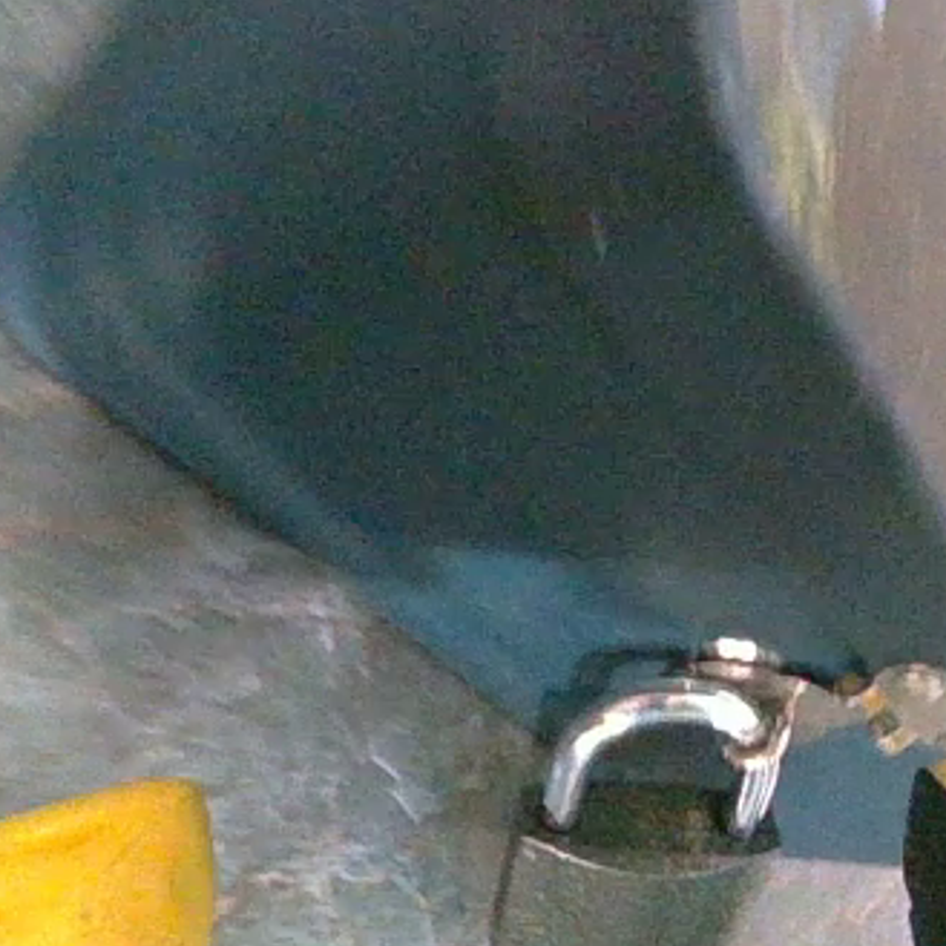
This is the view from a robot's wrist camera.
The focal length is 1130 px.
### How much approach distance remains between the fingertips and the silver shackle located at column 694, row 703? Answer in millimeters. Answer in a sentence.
Looking down the gripper's axis, the fingertips are behind the silver shackle located at column 694, row 703 by 28 millimeters.

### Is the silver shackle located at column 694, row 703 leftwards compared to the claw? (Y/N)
N

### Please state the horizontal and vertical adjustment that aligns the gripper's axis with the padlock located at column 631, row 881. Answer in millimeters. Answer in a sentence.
The in-plane displacement from the gripper axis to the padlock located at column 631, row 881 amounts to 9 millimeters to the right and 37 millimeters down.

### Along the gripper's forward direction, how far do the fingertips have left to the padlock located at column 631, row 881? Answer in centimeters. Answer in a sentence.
The forward distance from the fingertips along the approach axis to the padlock located at column 631, row 881 is 2.7 centimeters.

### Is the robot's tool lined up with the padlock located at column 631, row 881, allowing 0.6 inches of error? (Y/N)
N

